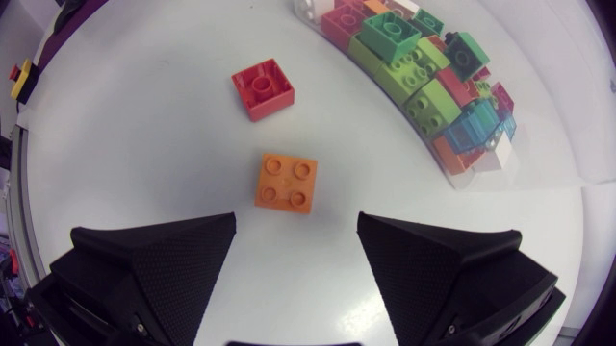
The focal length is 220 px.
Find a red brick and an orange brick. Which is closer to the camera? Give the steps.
Red brick: pixel (262, 88), depth ≈ 14.4 cm
Orange brick: pixel (286, 181), depth ≈ 12.1 cm
Comparison: 12.1 < 14.4
Answer: orange brick
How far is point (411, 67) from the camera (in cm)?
11.5
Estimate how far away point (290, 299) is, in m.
0.122
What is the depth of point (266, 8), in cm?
18.2
